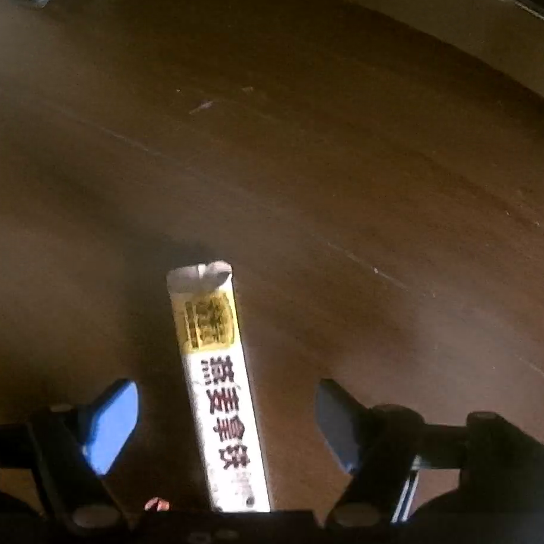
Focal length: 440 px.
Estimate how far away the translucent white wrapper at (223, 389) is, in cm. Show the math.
Actual size: about 2.5 cm
Edge pixels: (189, 395), (249, 385)
Size in the image = sqrt((249 - 189)^2 + (395 - 385)^2) = 61 px
Distance = focal length * actual size / size in the image = 440 * 2.5 / 61 = 18.0 cm
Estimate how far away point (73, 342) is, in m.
0.22
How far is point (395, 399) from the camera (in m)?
0.19
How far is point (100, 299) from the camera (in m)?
0.22
